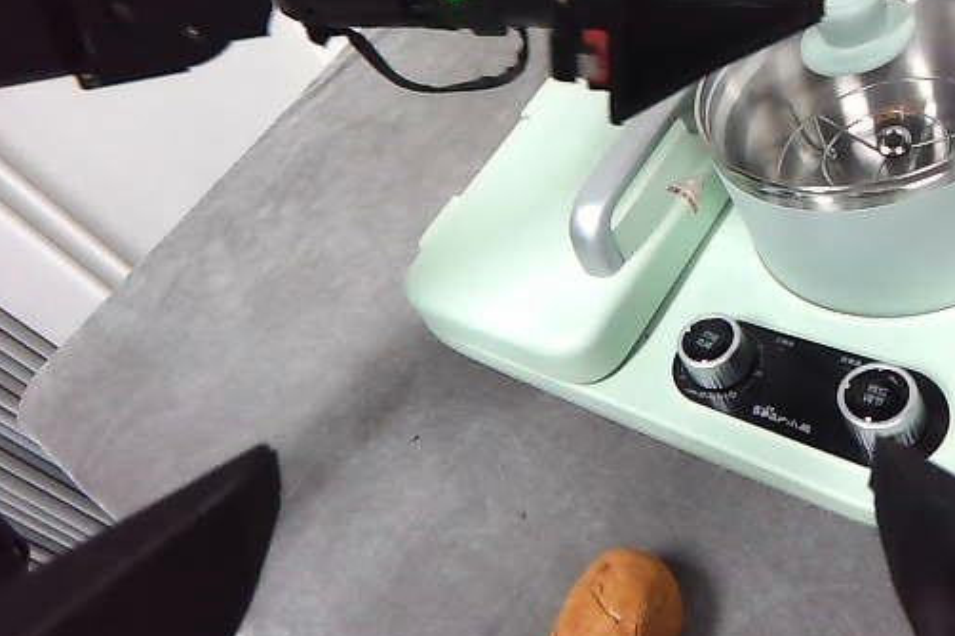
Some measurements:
Query: To slip past the lid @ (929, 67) without contact, should the gripper travel along the left or right part of the frame? Return JSON.
Result: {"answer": "left"}
Query: If the lid swapped spots with whatever lies at the centre of the frame, would the lid head right or left? Return JSON.
Result: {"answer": "left"}
